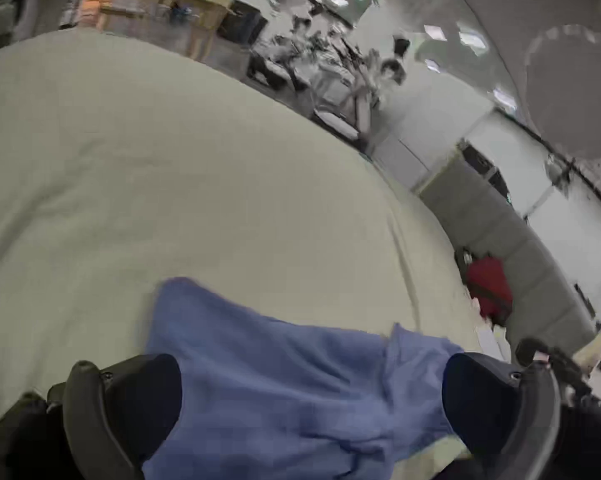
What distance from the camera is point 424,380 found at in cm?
26.9

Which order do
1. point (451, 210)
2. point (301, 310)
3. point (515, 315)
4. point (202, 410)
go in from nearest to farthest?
point (202, 410) → point (301, 310) → point (515, 315) → point (451, 210)

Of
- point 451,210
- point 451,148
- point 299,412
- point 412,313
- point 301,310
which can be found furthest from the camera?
point 451,148

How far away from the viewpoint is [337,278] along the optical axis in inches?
12.93

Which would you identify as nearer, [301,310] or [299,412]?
[299,412]

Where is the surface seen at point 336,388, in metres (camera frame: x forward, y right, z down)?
(0.204, 0.034, 0.147)

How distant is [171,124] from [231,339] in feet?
1.180

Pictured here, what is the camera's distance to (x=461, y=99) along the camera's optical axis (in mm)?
2122

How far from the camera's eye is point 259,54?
2778 mm

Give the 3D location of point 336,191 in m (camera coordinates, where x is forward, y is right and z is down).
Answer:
(0.546, 0.085, -0.113)

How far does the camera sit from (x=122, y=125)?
265mm

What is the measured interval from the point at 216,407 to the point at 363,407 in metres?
0.155

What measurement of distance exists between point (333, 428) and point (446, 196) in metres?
1.237

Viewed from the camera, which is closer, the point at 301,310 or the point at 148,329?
the point at 148,329

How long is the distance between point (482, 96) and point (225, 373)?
3.324m

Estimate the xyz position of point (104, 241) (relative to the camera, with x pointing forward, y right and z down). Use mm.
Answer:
(164, -173, 1)

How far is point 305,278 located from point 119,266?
0.204 metres

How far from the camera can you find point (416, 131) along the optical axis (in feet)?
8.705

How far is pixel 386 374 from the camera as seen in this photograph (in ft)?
0.823

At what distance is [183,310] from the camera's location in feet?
0.557

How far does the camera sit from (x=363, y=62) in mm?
1774

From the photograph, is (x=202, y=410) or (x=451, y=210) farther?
(x=451, y=210)

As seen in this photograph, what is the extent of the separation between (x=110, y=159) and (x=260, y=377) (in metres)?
0.290
